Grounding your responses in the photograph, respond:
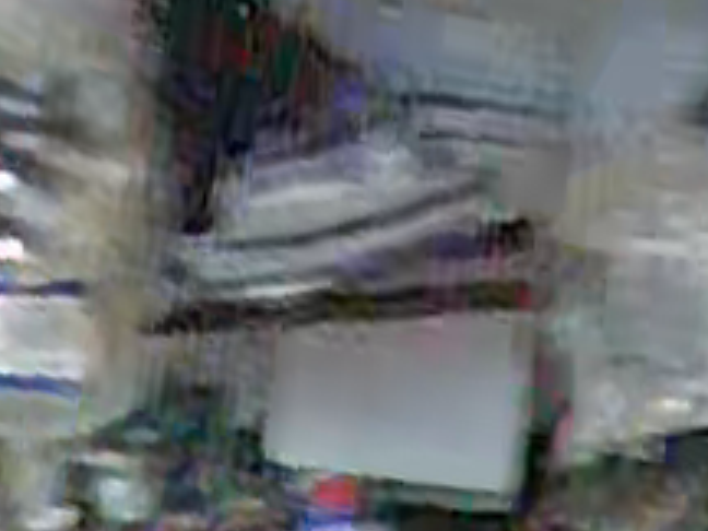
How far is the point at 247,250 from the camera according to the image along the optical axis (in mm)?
1448

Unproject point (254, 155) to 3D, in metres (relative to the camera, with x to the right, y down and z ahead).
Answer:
(-0.069, -0.076, 1.443)

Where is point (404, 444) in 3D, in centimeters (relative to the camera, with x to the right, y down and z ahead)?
(4.3, 14.9, 173.5)

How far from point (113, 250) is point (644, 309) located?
409 millimetres

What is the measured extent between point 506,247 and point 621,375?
0.14 m

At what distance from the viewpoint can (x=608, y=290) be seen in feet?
4.93

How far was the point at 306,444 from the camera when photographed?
5.869 feet

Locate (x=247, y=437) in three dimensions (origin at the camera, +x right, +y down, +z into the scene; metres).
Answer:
(-0.092, 0.149, 1.804)

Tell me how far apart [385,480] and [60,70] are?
469mm

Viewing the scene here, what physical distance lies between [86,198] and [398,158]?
25.3 centimetres

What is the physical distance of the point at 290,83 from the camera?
1.37 m

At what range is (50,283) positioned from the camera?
1.46 metres

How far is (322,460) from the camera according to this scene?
70.49 inches

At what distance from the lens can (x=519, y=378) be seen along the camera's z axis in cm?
161.9

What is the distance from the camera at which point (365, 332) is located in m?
1.63

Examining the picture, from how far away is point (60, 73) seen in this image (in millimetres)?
1551

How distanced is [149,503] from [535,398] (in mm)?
409
